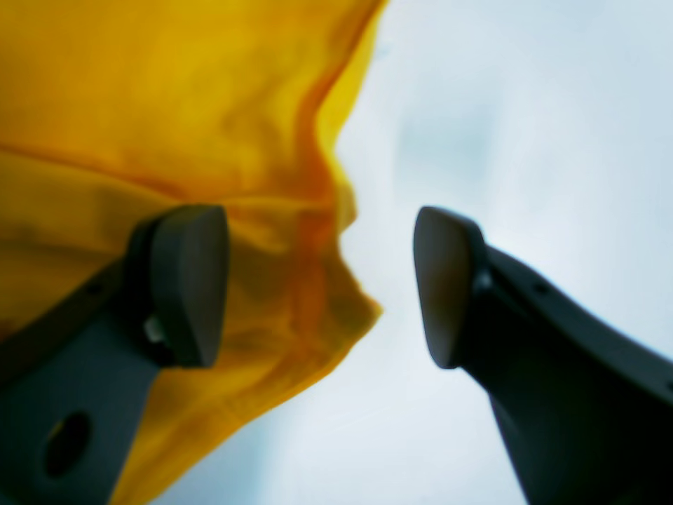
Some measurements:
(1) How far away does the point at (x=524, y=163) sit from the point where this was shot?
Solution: Approx. 20.0 cm.
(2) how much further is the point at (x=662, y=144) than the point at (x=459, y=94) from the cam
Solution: Approx. 3.2 cm.
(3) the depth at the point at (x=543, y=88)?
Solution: Approx. 19.6 cm.
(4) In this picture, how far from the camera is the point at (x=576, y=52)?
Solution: Approx. 19.8 cm.
